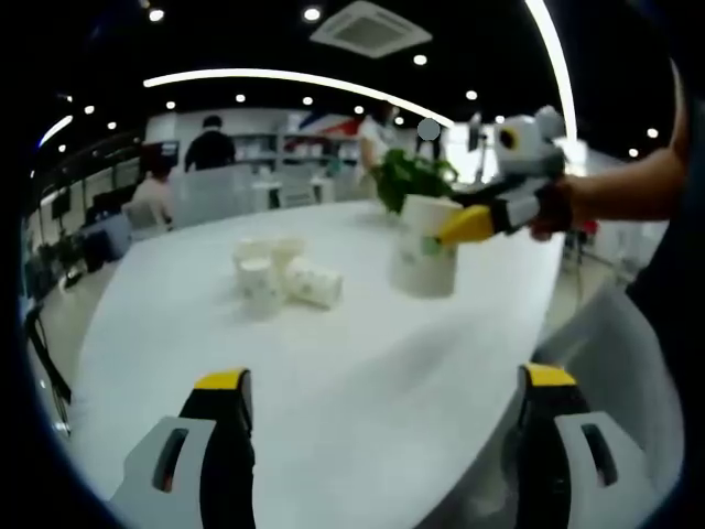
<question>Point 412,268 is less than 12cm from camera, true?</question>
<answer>No</answer>
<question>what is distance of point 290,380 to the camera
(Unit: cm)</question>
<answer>Approximately 23.6cm</answer>
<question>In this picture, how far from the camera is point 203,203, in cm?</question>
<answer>Approximately 86.4cm</answer>
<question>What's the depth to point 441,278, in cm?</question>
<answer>Approximately 20.7cm</answer>
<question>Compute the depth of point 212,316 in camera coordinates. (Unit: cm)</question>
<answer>Approximately 31.5cm</answer>
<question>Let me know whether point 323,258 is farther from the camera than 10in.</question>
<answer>Yes</answer>
